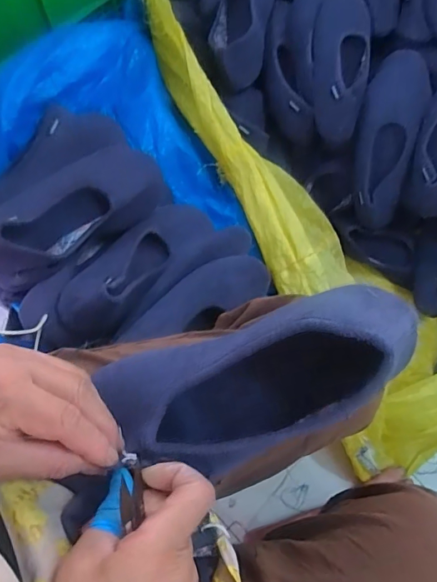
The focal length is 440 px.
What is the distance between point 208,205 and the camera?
2.450 ft

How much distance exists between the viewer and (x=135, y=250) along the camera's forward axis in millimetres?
601

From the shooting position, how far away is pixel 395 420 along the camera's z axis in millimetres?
715

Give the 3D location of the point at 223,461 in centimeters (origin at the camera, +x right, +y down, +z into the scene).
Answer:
(0.3, 11.1, 28.1)

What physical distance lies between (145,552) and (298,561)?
0.496 ft

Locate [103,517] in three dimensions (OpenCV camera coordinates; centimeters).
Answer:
(-6.8, 13.3, 25.2)

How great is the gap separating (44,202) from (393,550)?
20.10 inches

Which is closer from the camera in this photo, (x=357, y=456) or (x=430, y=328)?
(x=357, y=456)

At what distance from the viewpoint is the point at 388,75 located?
2.541 ft

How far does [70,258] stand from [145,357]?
1.002 feet

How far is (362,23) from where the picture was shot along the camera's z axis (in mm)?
773

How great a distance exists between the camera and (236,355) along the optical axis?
0.890ft

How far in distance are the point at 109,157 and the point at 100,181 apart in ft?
0.144

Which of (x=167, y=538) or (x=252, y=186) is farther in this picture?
(x=252, y=186)

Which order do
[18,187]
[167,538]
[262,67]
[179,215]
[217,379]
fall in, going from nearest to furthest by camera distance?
[167,538] < [217,379] < [18,187] < [179,215] < [262,67]

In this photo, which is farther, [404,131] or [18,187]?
[404,131]

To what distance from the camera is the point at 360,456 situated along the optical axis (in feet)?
2.256

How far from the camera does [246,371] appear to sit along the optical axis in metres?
0.305

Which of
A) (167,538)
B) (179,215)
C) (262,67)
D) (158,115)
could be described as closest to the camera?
(167,538)

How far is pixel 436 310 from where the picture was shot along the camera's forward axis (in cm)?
81.9

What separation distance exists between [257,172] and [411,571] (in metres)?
0.545

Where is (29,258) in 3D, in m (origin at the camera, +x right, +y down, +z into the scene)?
(-0.225, -0.038, 0.532)

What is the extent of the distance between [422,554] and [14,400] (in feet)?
0.944
